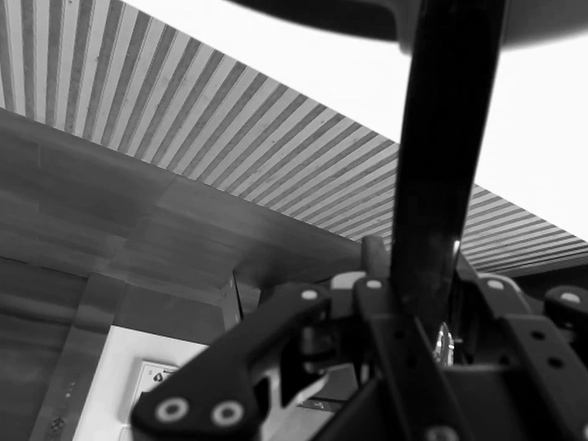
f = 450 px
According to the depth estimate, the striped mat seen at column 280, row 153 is 191 cm from the camera.
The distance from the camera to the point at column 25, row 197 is 292 cm.
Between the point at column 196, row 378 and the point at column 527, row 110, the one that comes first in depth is the point at column 196, row 378.
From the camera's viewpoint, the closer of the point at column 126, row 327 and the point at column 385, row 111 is the point at column 385, row 111.
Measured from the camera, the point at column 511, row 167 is 30 cm away.
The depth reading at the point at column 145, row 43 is 143 cm.
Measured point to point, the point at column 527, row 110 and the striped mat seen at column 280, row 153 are 169 cm apart.
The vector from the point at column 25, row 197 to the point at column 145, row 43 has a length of 195 cm.
